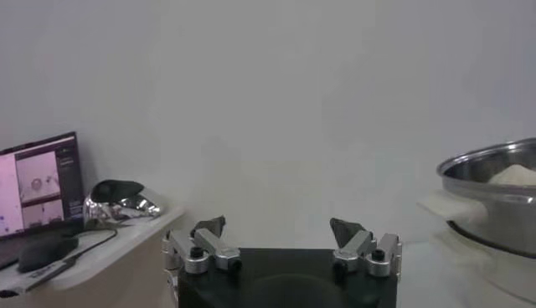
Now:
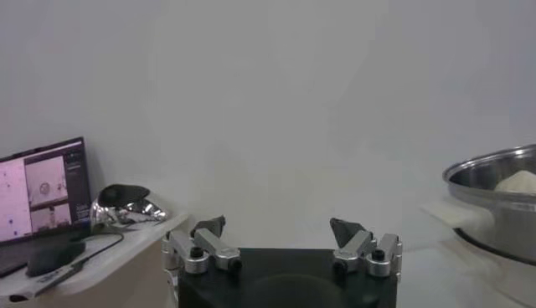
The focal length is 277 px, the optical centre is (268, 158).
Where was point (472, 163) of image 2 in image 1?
[466, 158]
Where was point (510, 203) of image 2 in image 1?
[503, 196]
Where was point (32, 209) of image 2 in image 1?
[23, 205]
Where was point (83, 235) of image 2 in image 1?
[76, 231]
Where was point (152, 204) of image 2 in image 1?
[146, 200]
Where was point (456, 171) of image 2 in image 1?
[451, 166]
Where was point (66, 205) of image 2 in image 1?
[59, 201]
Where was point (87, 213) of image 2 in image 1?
[80, 208]
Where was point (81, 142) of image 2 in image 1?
[74, 137]
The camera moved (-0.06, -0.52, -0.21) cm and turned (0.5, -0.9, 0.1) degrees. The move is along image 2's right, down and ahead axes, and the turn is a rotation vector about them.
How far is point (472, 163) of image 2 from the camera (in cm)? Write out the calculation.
Same point in image 1: (466, 158)
Lens distortion: small
Corrected for the turn = (466, 158) rotated by (-0.5, 0.9, -0.1) degrees = (473, 160)
Shift in y = 160 - 163 = -3 px, too small to triangulate
Depth: about 45.5 cm
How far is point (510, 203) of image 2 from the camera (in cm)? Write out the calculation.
Same point in image 1: (503, 196)
Lens distortion: small
Corrected for the turn = (503, 196) rotated by (-0.5, 0.9, -0.1) degrees = (511, 199)
Shift in y = 199 - 203 = -4 px, too small to triangulate
Depth: about 28.8 cm
